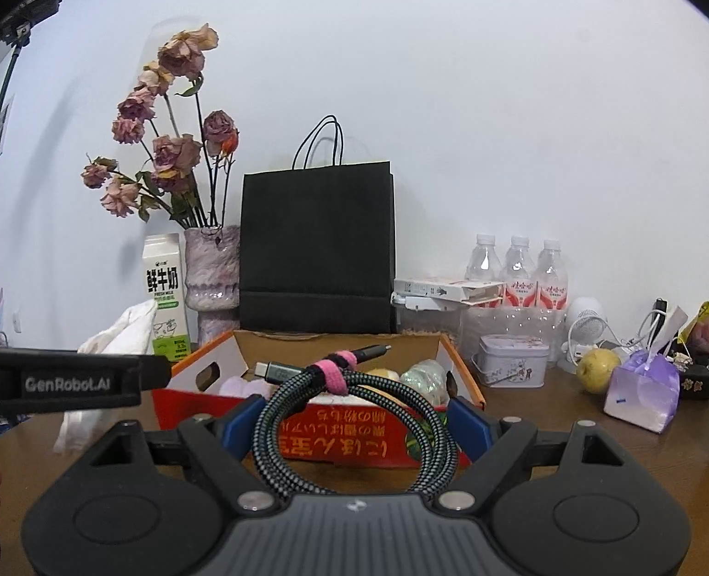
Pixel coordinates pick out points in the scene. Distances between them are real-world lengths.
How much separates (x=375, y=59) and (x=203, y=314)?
0.583m

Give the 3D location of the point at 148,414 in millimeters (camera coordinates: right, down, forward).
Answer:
(-266, 156, 360)

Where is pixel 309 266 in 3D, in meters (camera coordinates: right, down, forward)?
(-0.069, -0.033, 0.523)

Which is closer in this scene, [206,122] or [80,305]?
[206,122]

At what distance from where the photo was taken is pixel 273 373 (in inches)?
6.38

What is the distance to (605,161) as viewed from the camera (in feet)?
1.620

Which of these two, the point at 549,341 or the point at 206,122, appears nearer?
the point at 206,122

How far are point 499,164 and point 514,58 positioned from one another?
24.3 centimetres

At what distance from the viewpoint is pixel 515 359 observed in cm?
44.9

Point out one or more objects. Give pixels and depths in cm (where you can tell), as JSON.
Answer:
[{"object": "yellow fruit", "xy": [596, 362], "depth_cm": 39.0}, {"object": "coiled braided cable", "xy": [352, 402]}, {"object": "small tin", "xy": [513, 365], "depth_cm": 44.9}, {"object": "purple tissue pack", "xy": [642, 395], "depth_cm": 29.8}, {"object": "box", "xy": [357, 441], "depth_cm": 27.9}]

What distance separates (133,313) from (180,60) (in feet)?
1.177

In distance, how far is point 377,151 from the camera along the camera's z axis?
0.587 metres

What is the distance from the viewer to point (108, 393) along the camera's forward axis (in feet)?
0.313

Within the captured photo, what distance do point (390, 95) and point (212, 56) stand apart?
44.7 cm

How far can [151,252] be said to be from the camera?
1.736 feet

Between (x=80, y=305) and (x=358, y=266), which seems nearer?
(x=358, y=266)

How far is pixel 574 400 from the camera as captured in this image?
0.394m

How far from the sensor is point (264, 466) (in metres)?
0.099
